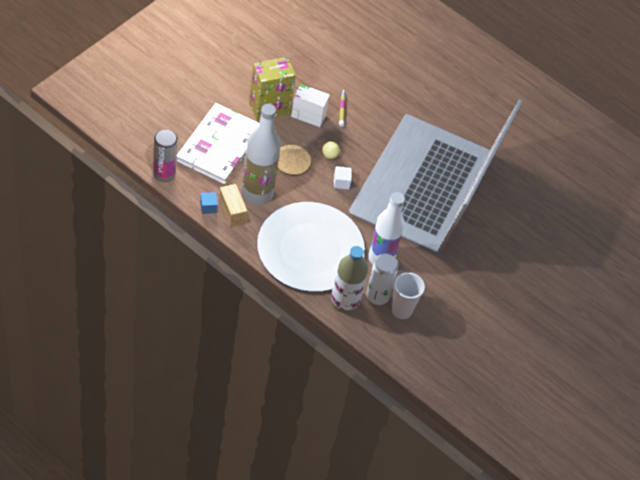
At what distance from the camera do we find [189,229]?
4.436m

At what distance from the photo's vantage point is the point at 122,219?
2.841m

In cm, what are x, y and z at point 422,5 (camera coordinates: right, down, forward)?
(26.5, -60.7, 388.4)

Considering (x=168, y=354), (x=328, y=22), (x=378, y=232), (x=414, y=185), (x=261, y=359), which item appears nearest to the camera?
(x=261, y=359)

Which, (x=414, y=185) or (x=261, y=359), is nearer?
(x=261, y=359)

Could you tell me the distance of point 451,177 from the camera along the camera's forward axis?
3556 mm

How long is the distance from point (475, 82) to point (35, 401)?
138.0 cm

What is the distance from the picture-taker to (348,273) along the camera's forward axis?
320.3cm

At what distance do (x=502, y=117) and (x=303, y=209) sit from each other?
0.593m

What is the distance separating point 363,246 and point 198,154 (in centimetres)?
44.7

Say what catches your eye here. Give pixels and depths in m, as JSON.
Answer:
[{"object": "bottle", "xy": [388, 229], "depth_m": 3.281}, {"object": "block", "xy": [233, 205], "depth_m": 3.387}]

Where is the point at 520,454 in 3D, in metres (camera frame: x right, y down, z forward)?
(0.424, 0.453, 3.169)

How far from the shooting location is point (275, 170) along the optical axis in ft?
11.092

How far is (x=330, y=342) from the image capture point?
427.0 cm

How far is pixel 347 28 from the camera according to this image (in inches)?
149.91

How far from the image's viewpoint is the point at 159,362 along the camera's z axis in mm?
3138

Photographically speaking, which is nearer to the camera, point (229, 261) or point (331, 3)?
point (331, 3)

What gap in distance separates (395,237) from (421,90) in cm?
55.9
